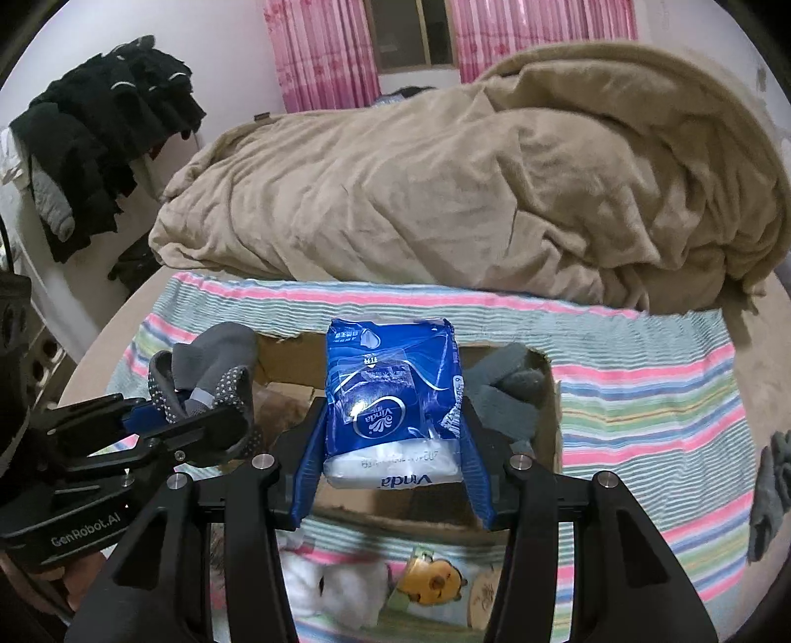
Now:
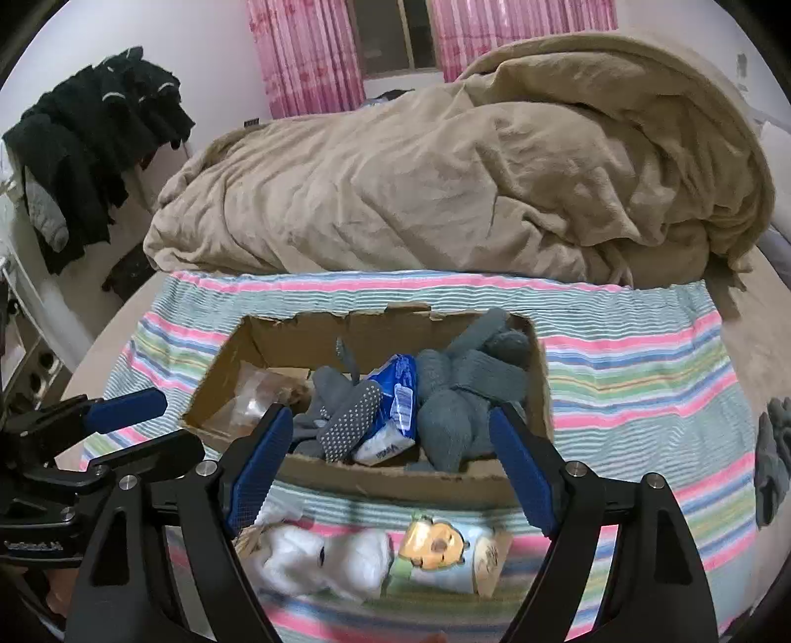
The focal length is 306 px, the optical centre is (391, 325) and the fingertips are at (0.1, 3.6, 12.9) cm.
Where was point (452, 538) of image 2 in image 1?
[450, 575]
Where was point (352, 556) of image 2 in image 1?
[351, 584]
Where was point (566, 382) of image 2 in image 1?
[576, 415]
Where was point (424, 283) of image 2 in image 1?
[436, 300]
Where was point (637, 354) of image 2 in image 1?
[649, 386]
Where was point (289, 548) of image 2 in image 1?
[289, 575]
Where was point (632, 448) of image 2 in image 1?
[637, 486]
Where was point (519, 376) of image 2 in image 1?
[530, 414]
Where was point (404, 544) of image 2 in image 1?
[403, 577]
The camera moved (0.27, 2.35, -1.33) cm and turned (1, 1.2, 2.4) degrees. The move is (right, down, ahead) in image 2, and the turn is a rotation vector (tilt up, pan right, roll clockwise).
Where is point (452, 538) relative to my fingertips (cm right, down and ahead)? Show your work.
Same point in image 1: (450, 575)
Lens distortion: too large to triangulate
Estimated depth ~ 14.3 cm
Right of the camera ~ 3.5 cm
Down from the camera ~ 12.4 cm
Offset = (right, down, depth) - fingertips = (3.5, 12.4, 14.3) - (0.1, 3.6, 12.9) = (3.4, 8.8, 1.4) cm
Between the fingers? no
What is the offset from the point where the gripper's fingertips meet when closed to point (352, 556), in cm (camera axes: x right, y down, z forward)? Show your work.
Same point in image 1: (351, 584)
Lens distortion: too large to triangulate
Estimated depth ~ 13.7 cm
Right of the camera ~ -2.2 cm
Down from the camera ~ 13.2 cm
Offset = (right, down, depth) - fingertips = (-2.2, 13.2, 13.7) - (0.1, 3.6, 12.9) = (-2.3, 9.6, 0.8) cm
Between the fingers? no
